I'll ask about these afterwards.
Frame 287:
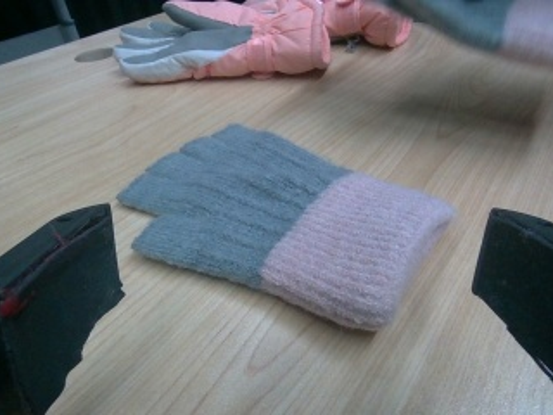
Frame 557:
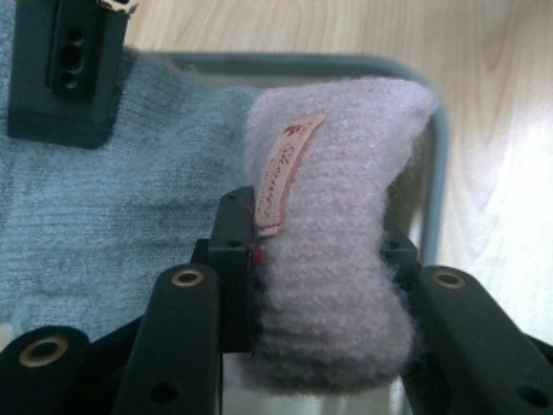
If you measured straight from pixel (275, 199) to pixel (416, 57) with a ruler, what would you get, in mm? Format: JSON {"answer_mm": 209}
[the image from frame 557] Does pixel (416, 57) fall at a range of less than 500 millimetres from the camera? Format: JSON {"answer": true}
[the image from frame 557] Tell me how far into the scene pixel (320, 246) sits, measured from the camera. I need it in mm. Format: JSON {"answer_mm": 78}
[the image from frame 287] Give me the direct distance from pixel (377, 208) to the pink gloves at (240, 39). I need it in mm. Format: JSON {"answer_mm": 227}
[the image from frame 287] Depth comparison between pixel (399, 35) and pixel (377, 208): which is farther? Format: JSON {"answer": "pixel (399, 35)"}
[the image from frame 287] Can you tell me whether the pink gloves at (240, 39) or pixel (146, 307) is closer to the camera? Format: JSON {"answer": "pixel (146, 307)"}
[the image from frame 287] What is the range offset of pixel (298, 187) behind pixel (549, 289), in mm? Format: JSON {"answer_mm": 117}
